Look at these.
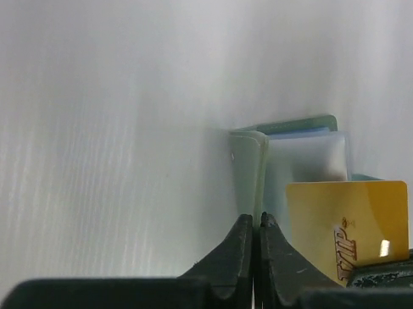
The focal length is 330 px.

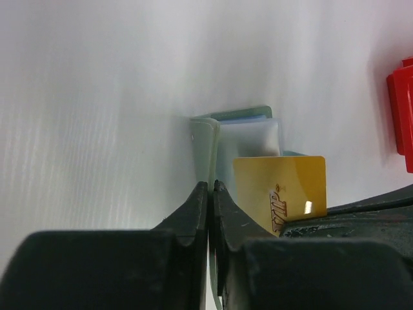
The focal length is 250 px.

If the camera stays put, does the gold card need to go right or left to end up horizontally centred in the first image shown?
Left

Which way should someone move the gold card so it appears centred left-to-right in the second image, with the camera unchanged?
Left

